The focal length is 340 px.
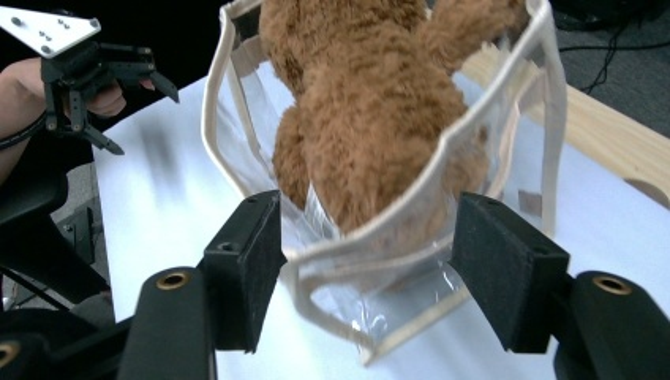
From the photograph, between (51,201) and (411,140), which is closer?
(411,140)

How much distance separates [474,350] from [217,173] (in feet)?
1.167

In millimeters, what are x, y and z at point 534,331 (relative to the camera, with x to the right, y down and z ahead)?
(43, 30, 73)

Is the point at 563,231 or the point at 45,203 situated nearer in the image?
the point at 563,231

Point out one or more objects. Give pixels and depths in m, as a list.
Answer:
- bear (372,103): 0.193 m

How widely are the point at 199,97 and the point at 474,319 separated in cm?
50.4

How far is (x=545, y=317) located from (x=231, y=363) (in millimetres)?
307

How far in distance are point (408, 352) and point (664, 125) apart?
1.360 m

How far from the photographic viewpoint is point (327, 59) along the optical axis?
0.218 m

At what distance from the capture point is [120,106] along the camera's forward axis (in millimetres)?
462

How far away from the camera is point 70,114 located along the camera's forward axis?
385 millimetres

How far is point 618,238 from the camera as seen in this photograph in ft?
0.951

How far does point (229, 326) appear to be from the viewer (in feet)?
0.242

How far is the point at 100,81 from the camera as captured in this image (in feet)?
1.341

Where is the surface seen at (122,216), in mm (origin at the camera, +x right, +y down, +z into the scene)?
(-279, 35, 450)

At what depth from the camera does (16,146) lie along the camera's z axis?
462 mm

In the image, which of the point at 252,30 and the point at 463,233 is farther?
the point at 252,30

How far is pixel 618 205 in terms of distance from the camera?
0.305 meters
